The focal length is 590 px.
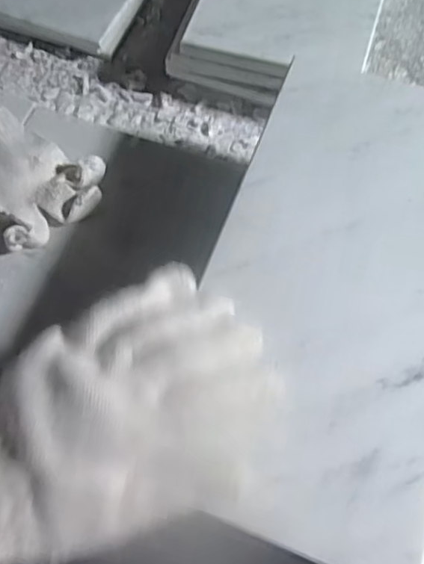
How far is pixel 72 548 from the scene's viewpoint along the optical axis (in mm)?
260

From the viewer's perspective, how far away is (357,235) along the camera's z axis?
36.5cm

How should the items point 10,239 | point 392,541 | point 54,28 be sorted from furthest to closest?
point 54,28, point 10,239, point 392,541

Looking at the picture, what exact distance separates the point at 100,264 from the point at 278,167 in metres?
0.175

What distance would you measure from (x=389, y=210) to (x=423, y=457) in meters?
0.146

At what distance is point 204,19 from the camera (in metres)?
0.501

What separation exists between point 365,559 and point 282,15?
1.365 ft

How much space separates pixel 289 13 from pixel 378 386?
33.6 cm

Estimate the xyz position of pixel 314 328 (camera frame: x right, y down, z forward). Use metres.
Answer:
(0.057, 0.026, 0.339)

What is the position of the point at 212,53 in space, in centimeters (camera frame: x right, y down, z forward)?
(0.0, -19.9, 50.6)

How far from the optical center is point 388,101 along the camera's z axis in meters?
0.405

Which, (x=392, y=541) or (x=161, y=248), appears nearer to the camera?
(x=392, y=541)

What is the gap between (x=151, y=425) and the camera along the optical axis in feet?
0.875

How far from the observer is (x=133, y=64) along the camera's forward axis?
0.569m

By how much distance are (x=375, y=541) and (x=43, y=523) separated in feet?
0.520

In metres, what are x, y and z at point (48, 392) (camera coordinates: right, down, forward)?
(-0.074, 0.050, 0.265)

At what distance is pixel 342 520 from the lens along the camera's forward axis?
0.993 ft

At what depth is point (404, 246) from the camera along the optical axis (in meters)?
0.362

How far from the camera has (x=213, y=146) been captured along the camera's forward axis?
530 mm

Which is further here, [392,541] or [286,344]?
[286,344]

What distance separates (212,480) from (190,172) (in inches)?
11.40

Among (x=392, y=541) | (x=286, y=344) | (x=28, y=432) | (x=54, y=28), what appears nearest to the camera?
(x=28, y=432)

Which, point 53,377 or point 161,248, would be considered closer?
point 53,377
